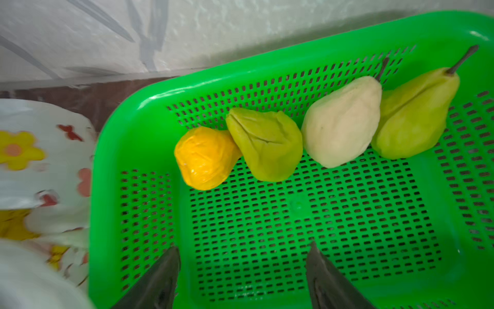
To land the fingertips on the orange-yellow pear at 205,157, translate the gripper 3.7 cm left, 0.9 cm up and 9.2 cm forward.
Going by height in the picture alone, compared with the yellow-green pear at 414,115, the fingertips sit lower.
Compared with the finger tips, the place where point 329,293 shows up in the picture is lower.
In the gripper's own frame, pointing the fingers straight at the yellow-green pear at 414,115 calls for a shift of 16.1 cm right and 4.7 cm up.
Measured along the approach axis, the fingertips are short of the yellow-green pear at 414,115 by 9.9 cm.
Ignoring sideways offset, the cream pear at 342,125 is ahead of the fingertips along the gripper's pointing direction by 9.4 cm.
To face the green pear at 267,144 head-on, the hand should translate 2.5 cm right and 1.9 cm up.
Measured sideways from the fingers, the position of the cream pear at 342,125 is 9.2 cm right.
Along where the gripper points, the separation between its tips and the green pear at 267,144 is 9.7 cm.
